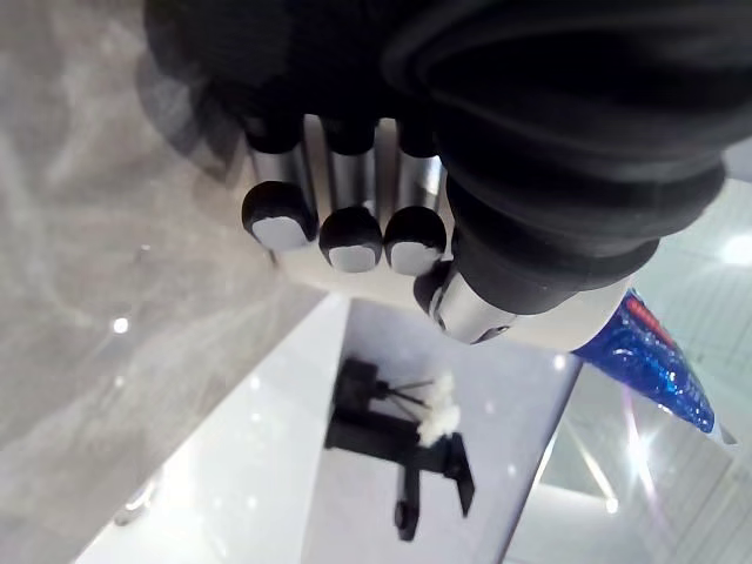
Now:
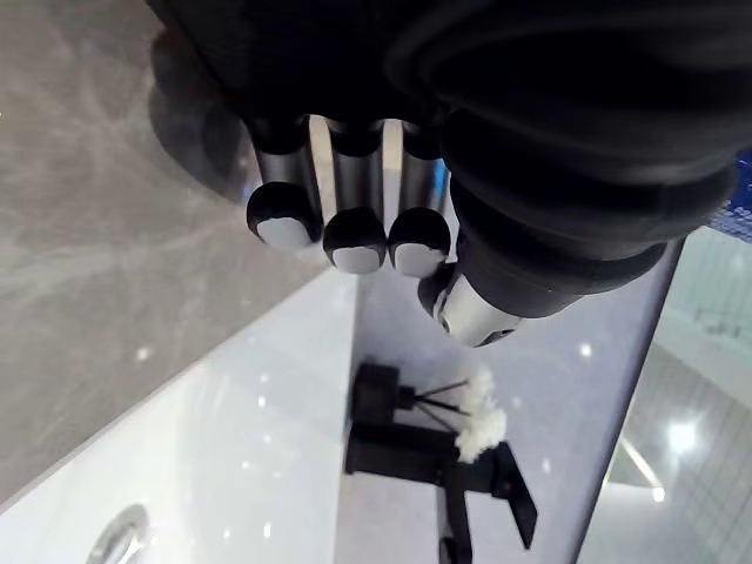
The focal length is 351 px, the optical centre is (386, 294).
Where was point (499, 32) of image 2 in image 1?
on the gripper
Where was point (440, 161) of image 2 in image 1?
on the gripper
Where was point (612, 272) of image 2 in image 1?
on the gripper
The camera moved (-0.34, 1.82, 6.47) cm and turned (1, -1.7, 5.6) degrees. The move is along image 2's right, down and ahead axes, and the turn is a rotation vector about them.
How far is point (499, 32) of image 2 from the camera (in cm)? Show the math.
In image 1: it moves with the camera, so can't triangulate
Estimated depth ≈ 4.3 cm
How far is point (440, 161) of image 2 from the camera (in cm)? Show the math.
In image 1: it moves with the camera, so can't triangulate
Estimated depth ≈ 10.3 cm
